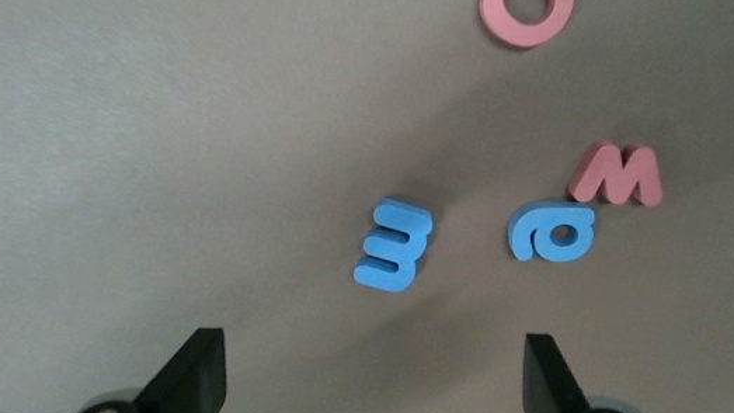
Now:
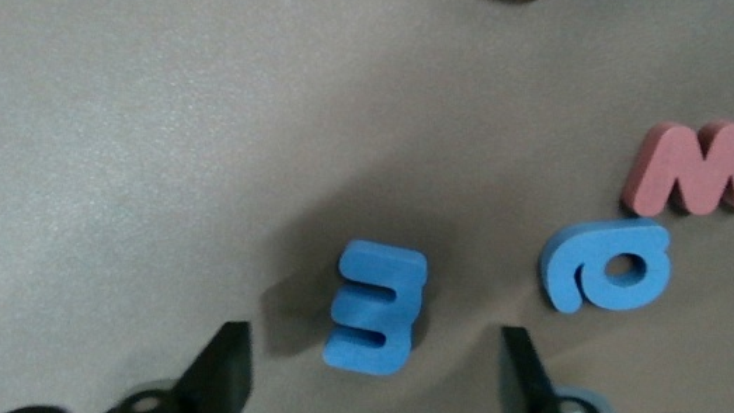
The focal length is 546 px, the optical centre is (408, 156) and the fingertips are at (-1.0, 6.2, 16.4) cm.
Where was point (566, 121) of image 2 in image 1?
[537, 132]
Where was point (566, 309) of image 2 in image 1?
[521, 258]
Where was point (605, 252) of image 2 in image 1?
[552, 222]
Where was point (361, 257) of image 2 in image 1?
[389, 211]
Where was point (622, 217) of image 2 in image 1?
[566, 200]
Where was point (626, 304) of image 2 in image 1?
[562, 258]
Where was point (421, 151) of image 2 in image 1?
[437, 141]
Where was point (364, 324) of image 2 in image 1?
[385, 256]
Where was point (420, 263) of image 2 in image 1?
[427, 218]
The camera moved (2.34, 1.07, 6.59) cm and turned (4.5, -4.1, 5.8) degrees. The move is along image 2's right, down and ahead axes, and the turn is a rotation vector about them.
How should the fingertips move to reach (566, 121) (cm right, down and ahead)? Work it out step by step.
In image 1: (537, 132)
Lens distortion: small
Without the rotation = (537, 132) rotated by (-4.5, 4.1, -5.8) degrees = (578, 160)
Parallax in y = 160 - 121 = 39 px
Pixels from centre = 160 - 156 = 4 px
Depth = (focal length * move down - pixels from centre * move ahead) / parallax = (546 * 1.07 - 4 * 6.59) / 39 = (584.22 - 26.36) / 39 = 557.86 / 39 = 14.3 cm
Right of the camera = (x - centre x) * depth / focal length = (566 - 408) * 14.3 / 546 = 4.1 cm
Down from the camera = (y - centre y) * depth / focal length = (121 - 156) * 14.3 / 546 = -0.9 cm
From the fingertips = (right, down, depth) - fingertips = (4.1, -0.9, 14.3) - (-1.0, 6.2, 16.4) = (5.1, -7.1, -2.1) cm
Is that point where the fingertips would close? no
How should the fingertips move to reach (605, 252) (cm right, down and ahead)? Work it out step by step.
In image 1: (552, 222)
Lens distortion: small
Without the rotation = (552, 222) rotated by (-4.5, 4.1, -5.8) degrees = (605, 250)
Parallax in y = 250 - 252 = -2 px, too small to triangulate
Depth: about 14.5 cm
Right of the camera = (x - centre x) * depth / focal length = (605 - 408) * 14.5 / 546 = 5.2 cm
Down from the camera = (y - centre y) * depth / focal length = (252 - 156) * 14.5 / 546 = 2.5 cm
From the fingertips = (right, down, depth) - fingertips = (5.2, 2.5, 14.5) - (-1.0, 6.2, 16.4) = (6.2, -3.7, -1.9) cm
Is that point where the fingertips would close? no
